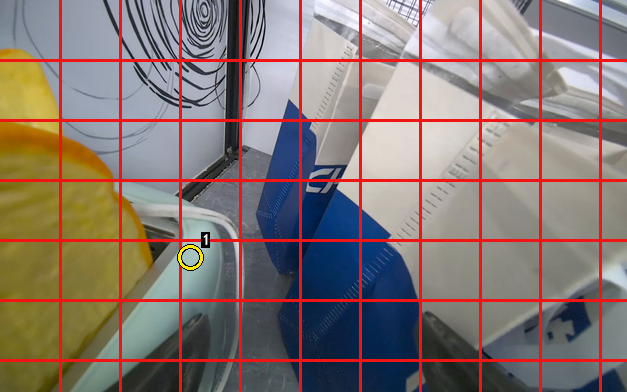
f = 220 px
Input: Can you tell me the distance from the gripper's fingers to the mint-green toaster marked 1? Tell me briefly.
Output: Around 0.076 metres to the mint-green toaster marked 1.
